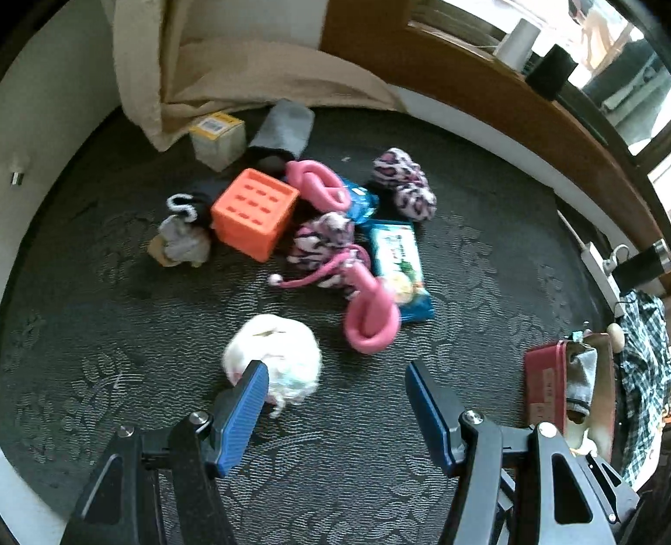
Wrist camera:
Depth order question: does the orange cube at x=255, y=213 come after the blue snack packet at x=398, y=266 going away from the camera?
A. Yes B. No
B

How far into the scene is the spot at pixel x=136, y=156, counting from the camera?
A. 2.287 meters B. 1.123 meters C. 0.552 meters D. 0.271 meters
D

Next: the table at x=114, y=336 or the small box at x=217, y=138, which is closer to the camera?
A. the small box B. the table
B

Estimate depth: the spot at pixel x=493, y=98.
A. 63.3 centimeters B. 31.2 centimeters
B

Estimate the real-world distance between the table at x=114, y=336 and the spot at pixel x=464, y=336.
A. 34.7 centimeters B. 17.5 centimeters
A

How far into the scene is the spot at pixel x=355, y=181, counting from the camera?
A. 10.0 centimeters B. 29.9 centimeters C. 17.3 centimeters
B

